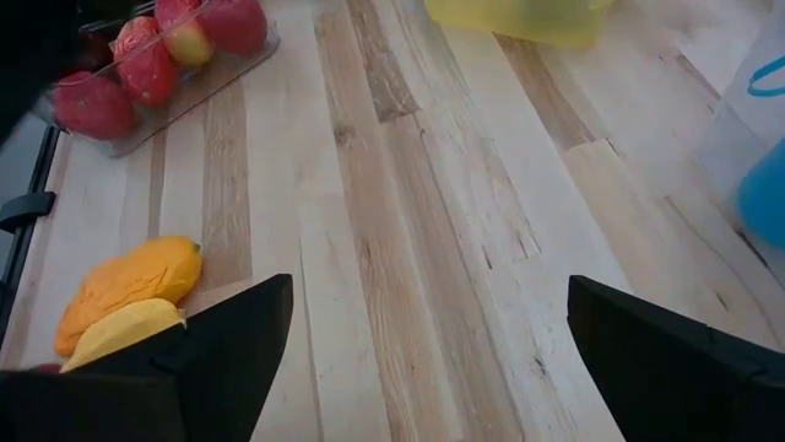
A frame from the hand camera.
If fog creeps into the image from the bottom edge, which of the yellow-green fruit at (145, 317) or the apple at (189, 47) is swallowed first? Answer: the yellow-green fruit
Pulling the apple to centre it in the picture: is the trailing edge its right or left side? Answer: left
Suppose someone stood far beyond both objects, looking straight back toward the camera. Which would be nearer to them, the apple or the yellow-green fruit at (145, 317)? Answer: the apple
To open up the sideways distance to the apple, should the arm shift right or left as seen by the wrist camera? Answer: right
If you scatter-plot the objects' pixel coordinates on matplotlib's default y-up axes without inverting them, which of the red fruit at (93, 108) or the yellow-green fruit at (145, 317) is plotted lower? Answer: the red fruit
Would at least one of these be false in the camera view: 'the yellow-green fruit at (145, 317) is left of the gripper', 'the gripper is right of the yellow-green fruit at (145, 317)'? Answer: no
